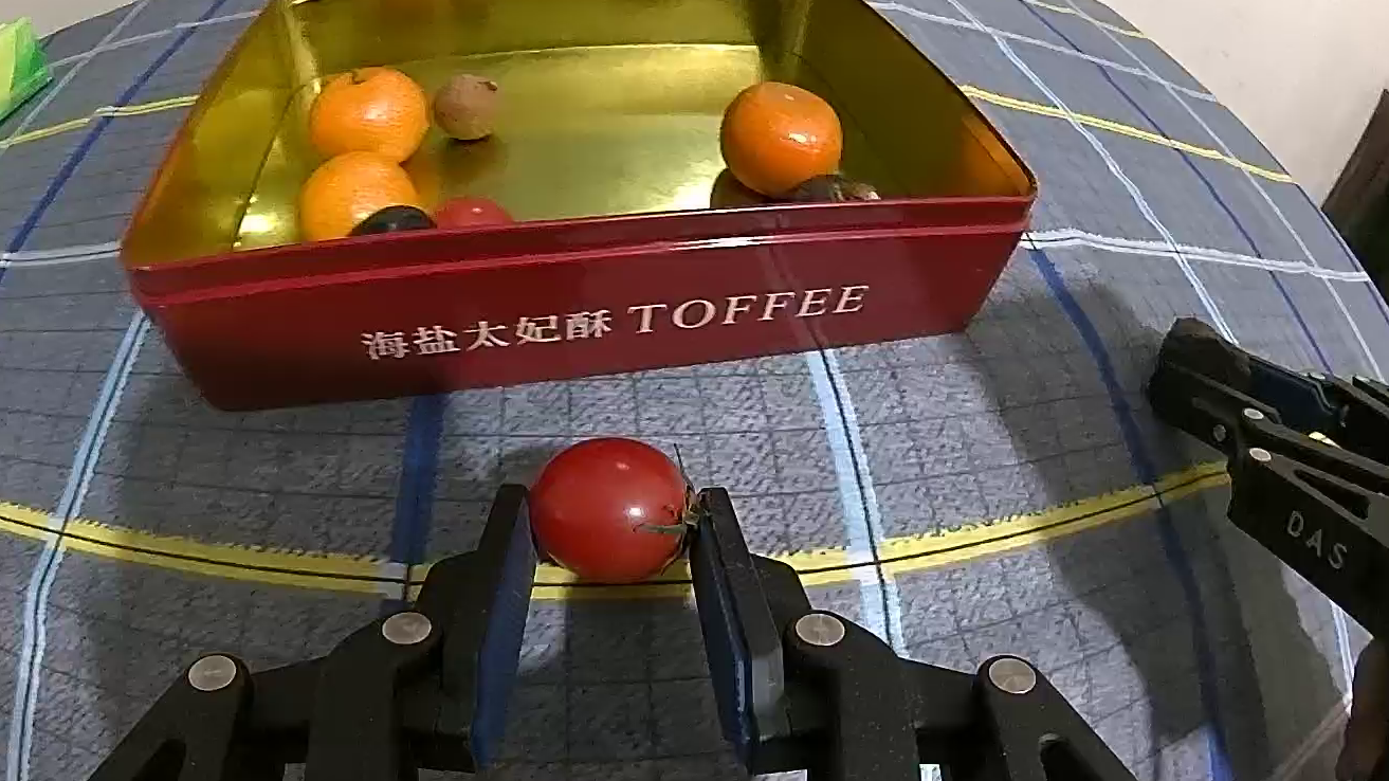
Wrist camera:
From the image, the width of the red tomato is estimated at 2.8 cm.
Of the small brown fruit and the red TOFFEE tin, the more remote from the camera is the small brown fruit.
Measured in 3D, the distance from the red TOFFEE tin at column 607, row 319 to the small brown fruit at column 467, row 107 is 11.1 cm.
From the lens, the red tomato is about 10.8 cm away.
